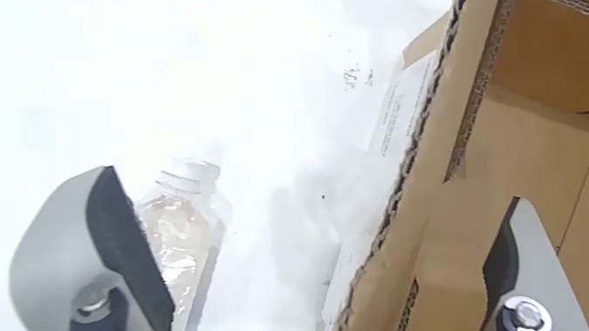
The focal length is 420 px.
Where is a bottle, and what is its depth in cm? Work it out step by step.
Location: (181, 215)
Endpoints: (173, 160), (196, 329)
Size in the image = √((196 − 173)² + (329 − 160)²) = 171 px
True size ≈ 13.9 cm
Depth = focal length × true size ÷ size in the image = 420 × 13.9 ÷ 171 = 34.1 cm
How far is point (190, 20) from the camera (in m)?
0.309
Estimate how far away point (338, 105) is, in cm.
32.7
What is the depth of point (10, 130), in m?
0.307
